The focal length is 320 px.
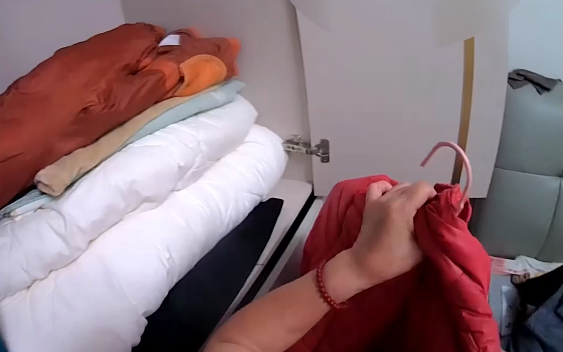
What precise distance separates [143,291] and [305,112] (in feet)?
1.64

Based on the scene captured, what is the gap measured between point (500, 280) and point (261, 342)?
92.2cm

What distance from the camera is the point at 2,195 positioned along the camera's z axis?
12.62 inches

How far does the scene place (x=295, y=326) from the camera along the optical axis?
33.9 cm

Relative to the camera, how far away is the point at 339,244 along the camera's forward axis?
0.45 meters

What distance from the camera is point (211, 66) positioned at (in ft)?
1.97

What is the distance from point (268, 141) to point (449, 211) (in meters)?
0.54

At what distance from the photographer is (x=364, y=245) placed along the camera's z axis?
31.0 centimetres

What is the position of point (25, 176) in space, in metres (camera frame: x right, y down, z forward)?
(-0.354, 0.010, 0.344)

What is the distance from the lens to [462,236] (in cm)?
24.7

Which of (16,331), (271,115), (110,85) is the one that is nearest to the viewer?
(16,331)

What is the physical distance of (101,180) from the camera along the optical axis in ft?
1.33

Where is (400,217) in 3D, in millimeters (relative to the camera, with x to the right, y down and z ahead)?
(114, 41, 290)

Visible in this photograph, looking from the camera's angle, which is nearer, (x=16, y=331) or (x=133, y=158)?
(x=16, y=331)

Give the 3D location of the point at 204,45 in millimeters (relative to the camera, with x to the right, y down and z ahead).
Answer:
(-147, -258, 585)

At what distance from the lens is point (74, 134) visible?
1.234ft

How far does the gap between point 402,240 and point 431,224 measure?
0.109ft

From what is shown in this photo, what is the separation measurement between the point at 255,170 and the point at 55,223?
430 millimetres

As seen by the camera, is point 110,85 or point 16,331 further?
point 110,85

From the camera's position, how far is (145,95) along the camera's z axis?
45.0 centimetres

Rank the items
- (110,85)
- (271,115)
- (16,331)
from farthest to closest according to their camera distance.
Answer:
1. (271,115)
2. (110,85)
3. (16,331)

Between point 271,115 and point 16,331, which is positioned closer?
point 16,331

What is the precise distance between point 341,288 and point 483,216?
883 mm
